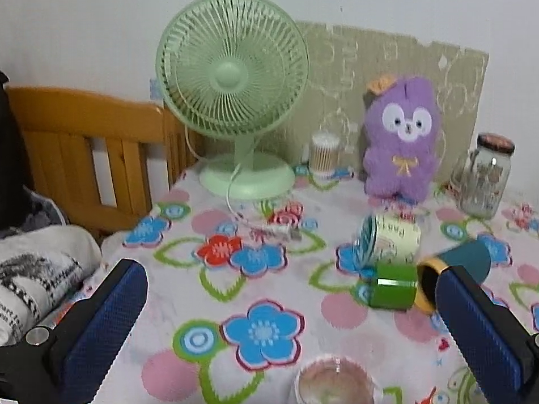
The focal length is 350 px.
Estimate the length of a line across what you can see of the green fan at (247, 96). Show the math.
True size ~ 20.1 cm
Edge pixels: (160, 85), (296, 103)
Size in the image = sqrt((296 - 160)**2 + (103 - 85)**2) = 137 px
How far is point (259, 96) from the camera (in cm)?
47.1
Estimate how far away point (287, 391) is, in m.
0.264
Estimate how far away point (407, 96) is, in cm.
60.1
